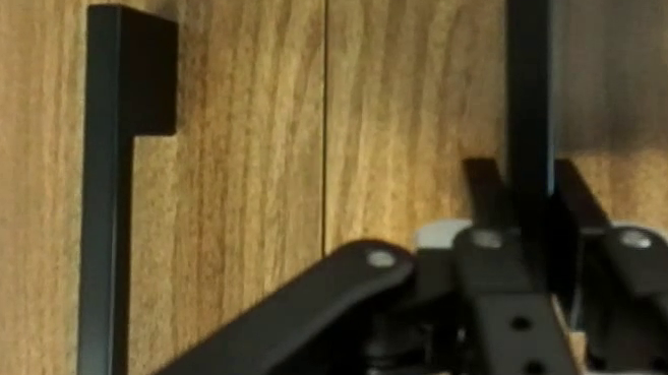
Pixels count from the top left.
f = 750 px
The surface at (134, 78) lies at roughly 21.4 centimetres from the camera.
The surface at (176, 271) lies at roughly 23.6 centimetres from the camera.
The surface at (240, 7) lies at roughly 23.0 centimetres from the camera.
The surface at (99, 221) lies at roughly 20.8 centimetres from the camera.
